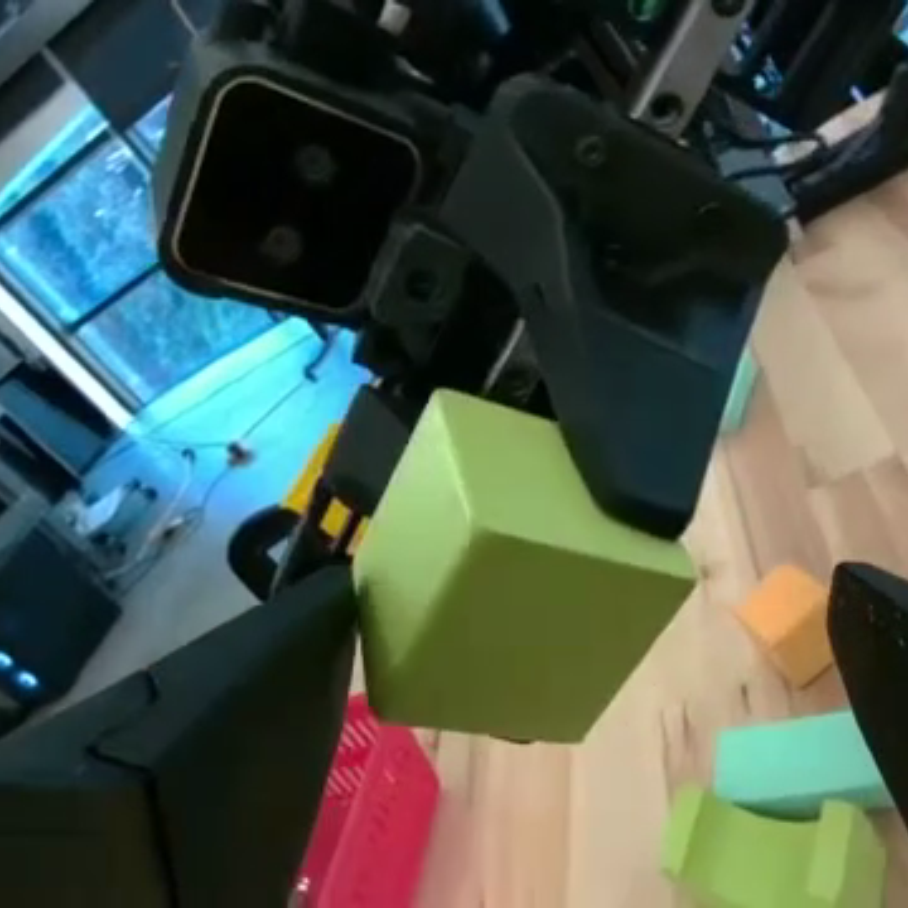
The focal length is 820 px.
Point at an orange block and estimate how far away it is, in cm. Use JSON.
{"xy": [788, 606], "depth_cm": 31.3}
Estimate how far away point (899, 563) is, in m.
0.34
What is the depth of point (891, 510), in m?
0.36
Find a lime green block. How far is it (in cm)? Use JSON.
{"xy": [523, 593], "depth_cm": 9.5}
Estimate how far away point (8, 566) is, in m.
3.04
